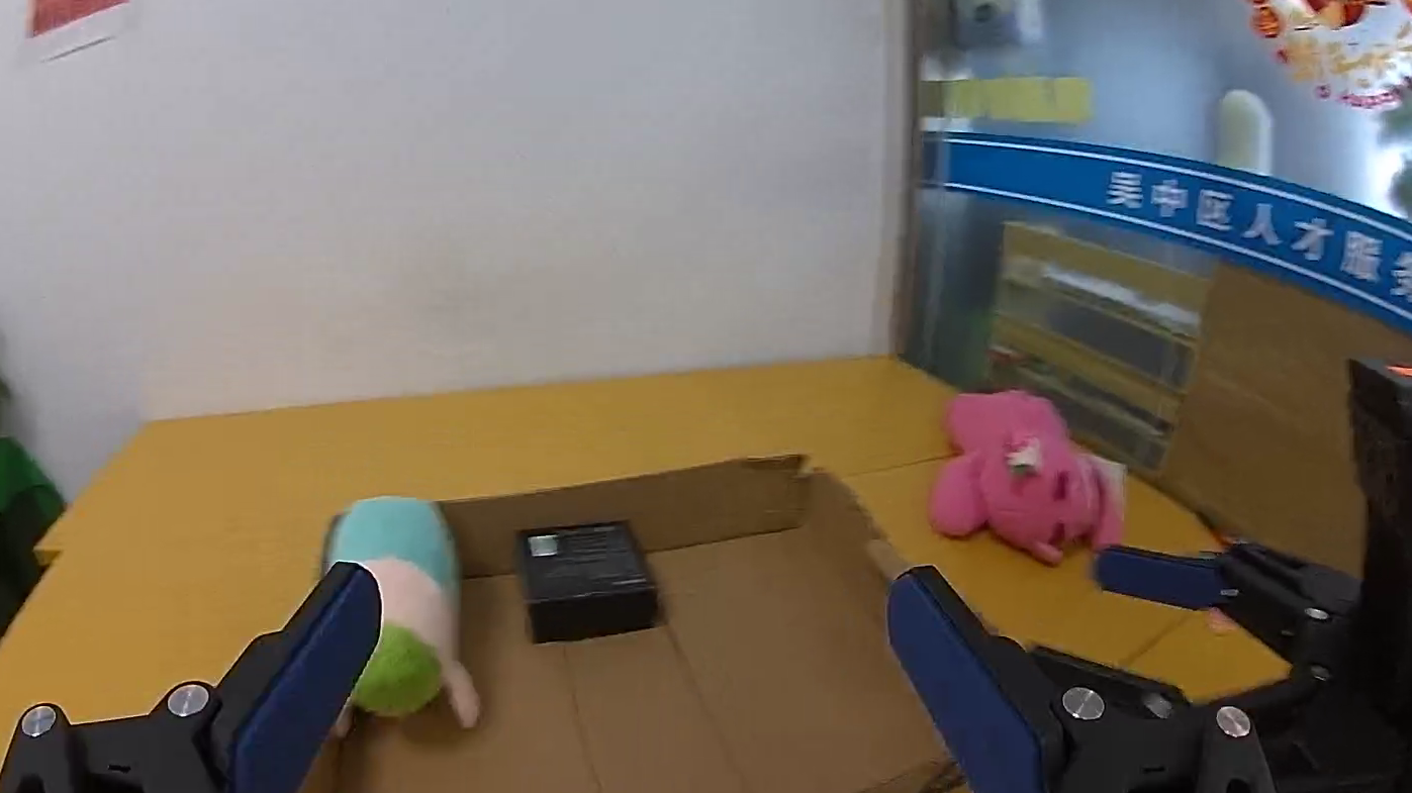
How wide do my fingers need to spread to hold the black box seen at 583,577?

9.7 centimeters

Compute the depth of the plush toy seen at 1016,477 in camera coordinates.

52.7 centimeters

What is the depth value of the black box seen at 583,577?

46.4 centimeters

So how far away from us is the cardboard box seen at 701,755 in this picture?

35.2 centimeters

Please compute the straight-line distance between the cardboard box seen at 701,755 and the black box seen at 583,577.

16.7 centimeters

